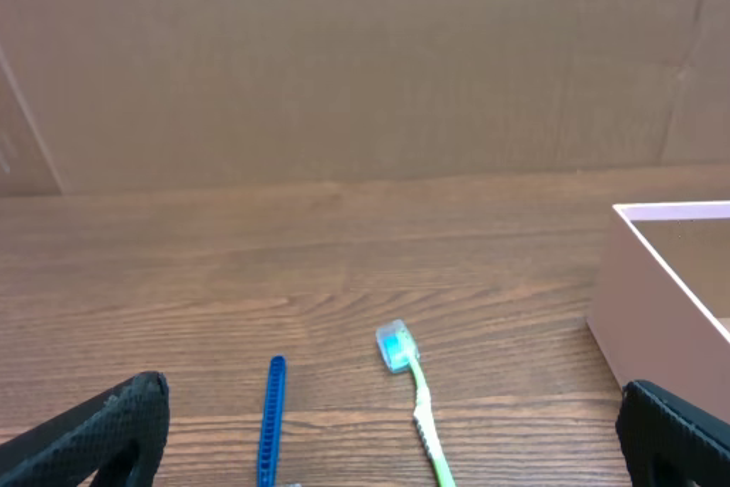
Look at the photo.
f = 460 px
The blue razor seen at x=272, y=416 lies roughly 22 cm from the fingertips.
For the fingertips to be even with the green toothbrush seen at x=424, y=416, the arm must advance 13 cm.
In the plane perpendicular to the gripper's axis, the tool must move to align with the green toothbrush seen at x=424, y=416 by 2 cm to the right and 15 cm down.
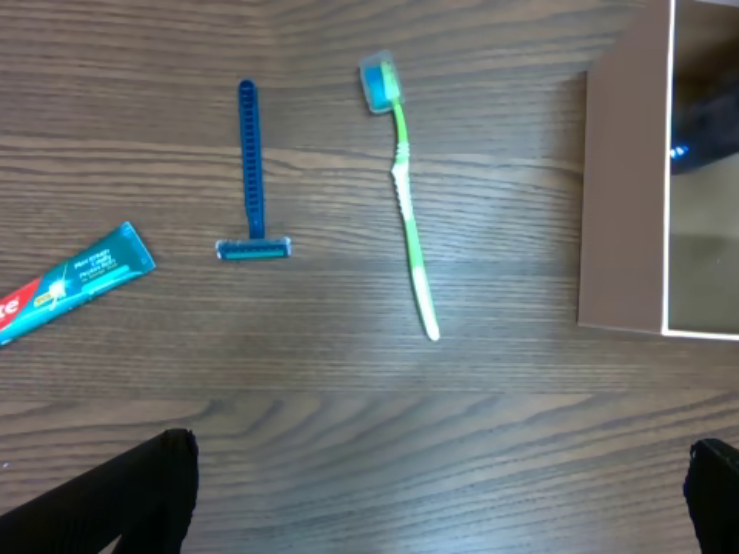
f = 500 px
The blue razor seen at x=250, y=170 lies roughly 27 cm from the fingertips.
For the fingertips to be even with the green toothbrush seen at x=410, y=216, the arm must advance 24 cm.
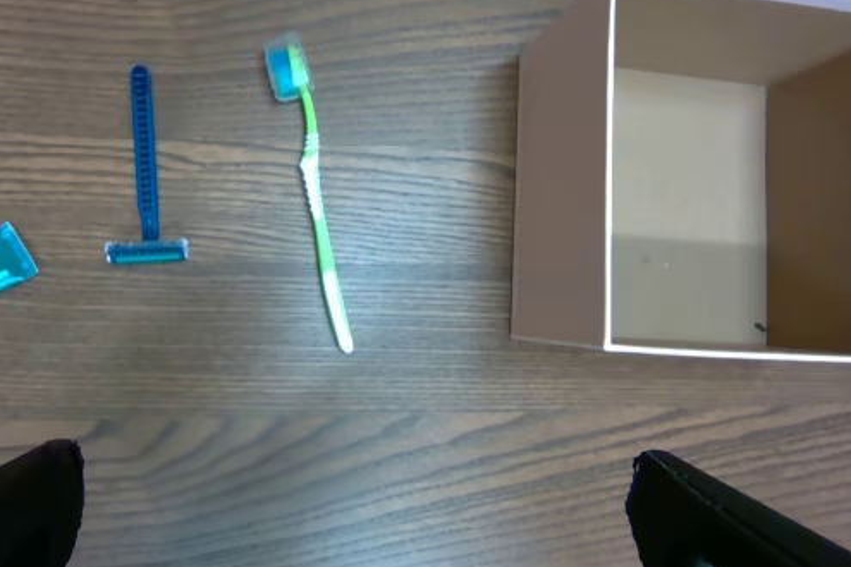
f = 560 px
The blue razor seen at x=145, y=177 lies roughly 27 cm from the fingertips.
